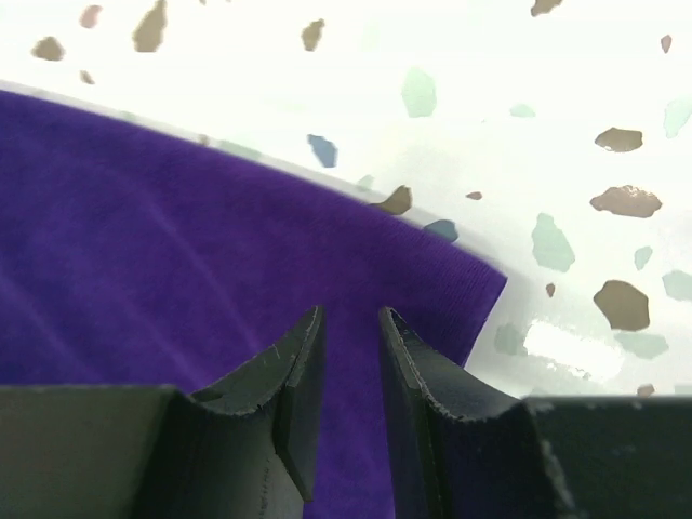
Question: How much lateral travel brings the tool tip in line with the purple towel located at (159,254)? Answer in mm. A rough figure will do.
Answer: Left 89 millimeters

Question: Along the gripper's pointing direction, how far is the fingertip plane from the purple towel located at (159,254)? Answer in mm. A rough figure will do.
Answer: 48 millimeters

